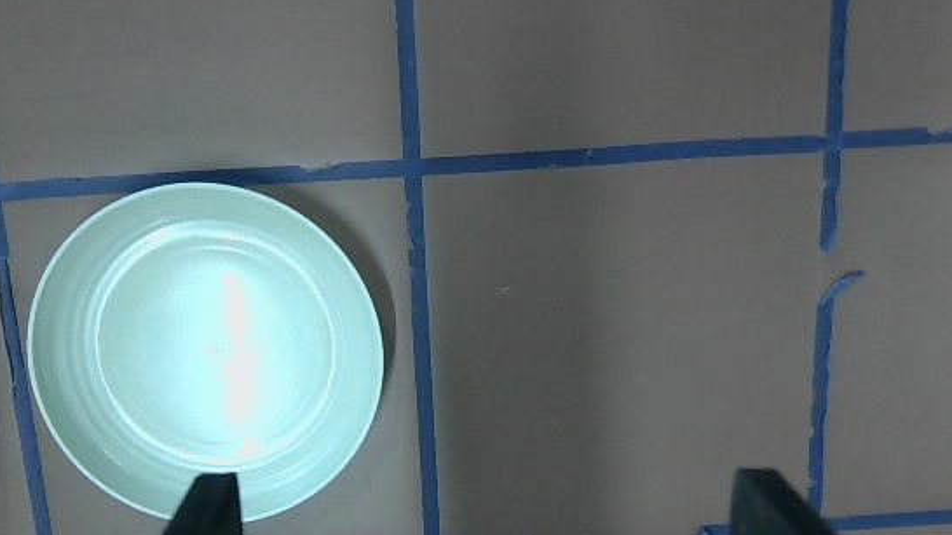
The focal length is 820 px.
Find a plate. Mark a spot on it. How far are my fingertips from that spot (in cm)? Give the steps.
Where the fingertips would meet: at (484, 492), depth ≈ 15.9 cm
Plate: at (204, 331), depth ≈ 47.0 cm
Forward = object depth − fingertip depth = 47.0 − 15.9 = 31.1 cm
Right of the fingertips ≈ -13.9 cm
Down from the fingertips ≈ -1.7 cm
Total distance = √(forward² + right² + down²) = √(31.1² + (-13.9)² + (-1.7)²) = 34.1 cm
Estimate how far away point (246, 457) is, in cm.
48.4
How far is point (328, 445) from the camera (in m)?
0.477
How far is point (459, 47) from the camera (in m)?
0.446
